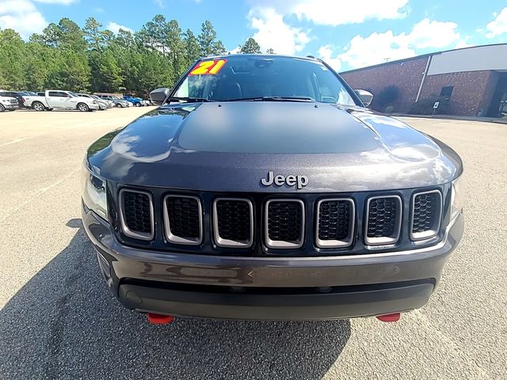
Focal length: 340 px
Q1. Checking: how far is the seven-slot grille at 280,219 from the front bumper at 269,279, in metres?
A1. 0.25

Q2. The seven-slot grille at 280,219, length end to end, in metres?
A2. 1.34

Q3. how long is the car hood at 271,149
Answer in metres.
A3. 1.65

Q4. Estimate the real-world distance between the car hood at 271,149 and the parked car at 272,200. Answer in metres.
A4. 0.25

